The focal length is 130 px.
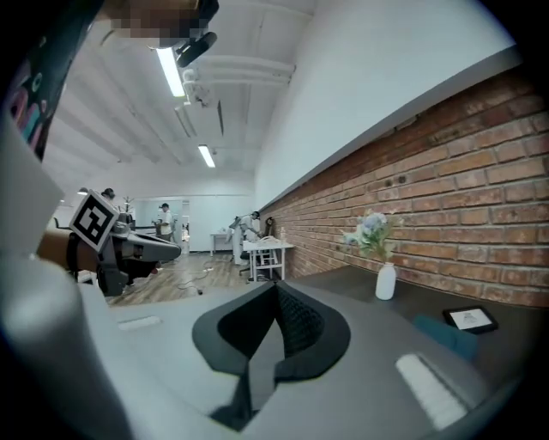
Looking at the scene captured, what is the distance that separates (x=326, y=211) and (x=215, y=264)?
9.877 ft

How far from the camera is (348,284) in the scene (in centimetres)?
48.0

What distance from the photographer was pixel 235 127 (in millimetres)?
2325

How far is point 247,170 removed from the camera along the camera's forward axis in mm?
4285

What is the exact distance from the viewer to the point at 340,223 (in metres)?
0.816

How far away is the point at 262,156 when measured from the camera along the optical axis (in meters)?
2.960

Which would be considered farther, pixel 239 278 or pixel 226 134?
pixel 226 134

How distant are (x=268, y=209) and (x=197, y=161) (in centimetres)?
324.5

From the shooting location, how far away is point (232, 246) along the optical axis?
159.50 inches

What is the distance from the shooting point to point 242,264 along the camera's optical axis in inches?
116.25

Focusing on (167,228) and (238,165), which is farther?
(238,165)

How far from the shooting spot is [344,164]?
752 mm

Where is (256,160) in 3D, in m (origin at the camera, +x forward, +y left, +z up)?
(3.729, 0.627, 1.790)

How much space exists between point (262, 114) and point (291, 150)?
4.831 ft

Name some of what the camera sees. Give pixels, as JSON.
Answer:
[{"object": "box", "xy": [446, 334]}]

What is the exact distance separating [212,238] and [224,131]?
3050mm

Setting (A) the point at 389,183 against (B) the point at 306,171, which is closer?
(A) the point at 389,183

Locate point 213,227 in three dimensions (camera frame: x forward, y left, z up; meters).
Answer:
(3.934, 2.047, -0.268)
